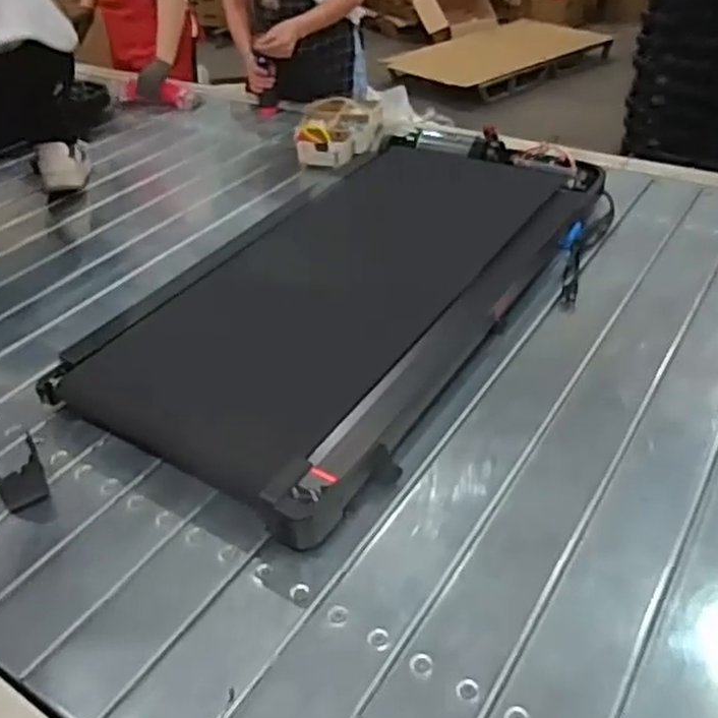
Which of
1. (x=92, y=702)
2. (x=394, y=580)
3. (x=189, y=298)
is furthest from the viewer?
(x=189, y=298)

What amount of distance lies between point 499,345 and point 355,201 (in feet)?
1.369

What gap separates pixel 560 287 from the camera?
4.212 feet

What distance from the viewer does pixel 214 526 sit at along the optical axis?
89.2 centimetres

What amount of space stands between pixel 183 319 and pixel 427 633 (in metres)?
0.608

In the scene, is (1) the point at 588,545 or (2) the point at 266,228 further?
(2) the point at 266,228

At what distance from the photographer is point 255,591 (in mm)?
804

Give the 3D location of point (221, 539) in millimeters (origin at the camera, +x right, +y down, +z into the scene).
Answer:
(-165, 216, 873)

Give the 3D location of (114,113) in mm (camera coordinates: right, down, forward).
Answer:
(-745, -748, 2202)

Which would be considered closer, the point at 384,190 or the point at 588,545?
the point at 588,545

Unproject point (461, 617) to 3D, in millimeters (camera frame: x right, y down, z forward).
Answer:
(106, 270, 765)

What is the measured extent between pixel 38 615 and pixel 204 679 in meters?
0.209

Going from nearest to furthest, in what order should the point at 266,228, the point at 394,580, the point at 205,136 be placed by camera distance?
the point at 394,580
the point at 266,228
the point at 205,136

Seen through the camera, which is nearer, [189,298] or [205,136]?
[189,298]

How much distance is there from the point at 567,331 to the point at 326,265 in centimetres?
41.1

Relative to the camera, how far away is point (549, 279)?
130.3 centimetres

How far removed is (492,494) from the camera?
0.897 metres

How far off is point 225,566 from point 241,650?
0.382ft

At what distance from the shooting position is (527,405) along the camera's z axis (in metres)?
1.042

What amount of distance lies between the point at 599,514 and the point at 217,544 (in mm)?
456

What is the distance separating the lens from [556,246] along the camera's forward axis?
4.492 ft

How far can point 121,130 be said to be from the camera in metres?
2.073

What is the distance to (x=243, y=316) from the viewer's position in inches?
45.49
